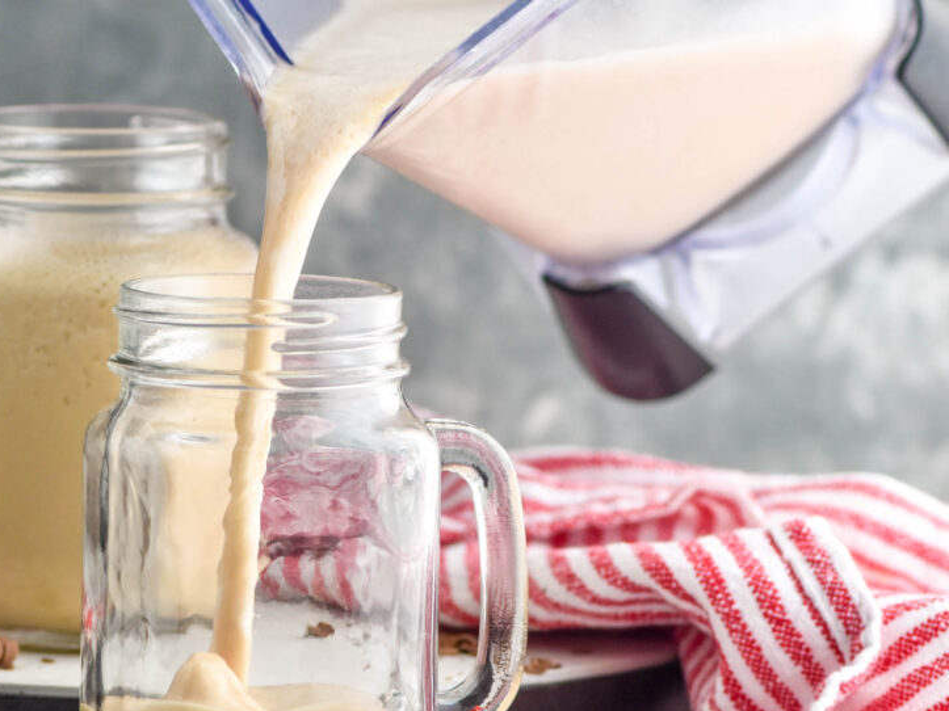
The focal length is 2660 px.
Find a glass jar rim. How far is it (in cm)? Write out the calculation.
Position in the image: (230, 318)
Opposite edges: (120, 328), (404, 333)
Size in pixels = sqrt((404 - 120)^2 + (333 - 328)^2) = 284 px
Physical size: about 6.3 cm
Distance from the camera = focal length * physical size / size in pixels = 2660 * 6.3 / 284 = 59.0 cm
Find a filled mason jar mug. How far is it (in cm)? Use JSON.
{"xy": [315, 585], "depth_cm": 59.6}
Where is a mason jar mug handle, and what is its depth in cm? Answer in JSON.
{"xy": [494, 576], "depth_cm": 62.4}
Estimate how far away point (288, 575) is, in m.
0.595
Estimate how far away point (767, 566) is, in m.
0.672
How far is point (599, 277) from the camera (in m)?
0.746
